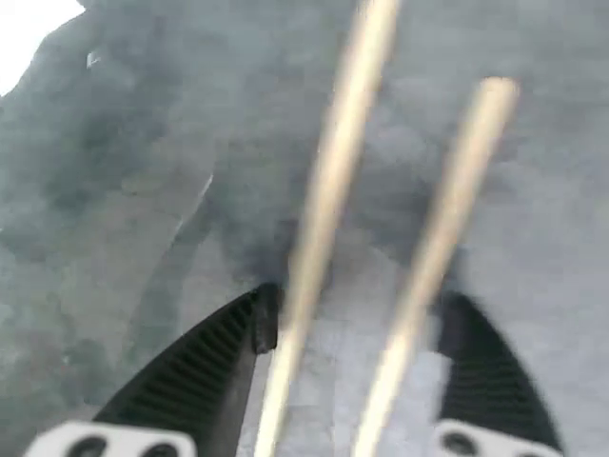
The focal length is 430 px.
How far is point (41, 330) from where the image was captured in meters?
0.133

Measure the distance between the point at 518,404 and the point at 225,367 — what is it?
6.0 cm

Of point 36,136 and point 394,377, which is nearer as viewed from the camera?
point 36,136

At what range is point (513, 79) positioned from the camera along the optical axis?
92mm

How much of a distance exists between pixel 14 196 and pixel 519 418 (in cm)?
12.4

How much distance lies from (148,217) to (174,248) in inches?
0.42

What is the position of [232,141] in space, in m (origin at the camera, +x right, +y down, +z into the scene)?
(-0.016, -0.020, 0.100)

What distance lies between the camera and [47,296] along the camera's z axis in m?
0.126

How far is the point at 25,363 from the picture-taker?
14.1 cm

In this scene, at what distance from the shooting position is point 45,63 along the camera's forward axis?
9.4cm

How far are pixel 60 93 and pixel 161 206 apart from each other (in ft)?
0.108

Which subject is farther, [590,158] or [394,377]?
[394,377]

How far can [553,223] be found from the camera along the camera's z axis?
0.357 ft

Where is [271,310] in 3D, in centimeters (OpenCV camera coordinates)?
(-0.8, 2.3, 11.9)

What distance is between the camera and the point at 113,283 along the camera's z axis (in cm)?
12.3

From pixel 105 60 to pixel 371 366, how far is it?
111mm

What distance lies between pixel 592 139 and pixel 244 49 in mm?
80

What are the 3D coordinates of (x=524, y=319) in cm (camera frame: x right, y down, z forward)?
(6.4, 2.7, 12.5)

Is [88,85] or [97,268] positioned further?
[97,268]

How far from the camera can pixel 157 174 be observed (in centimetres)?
10.5

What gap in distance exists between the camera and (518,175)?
0.103m
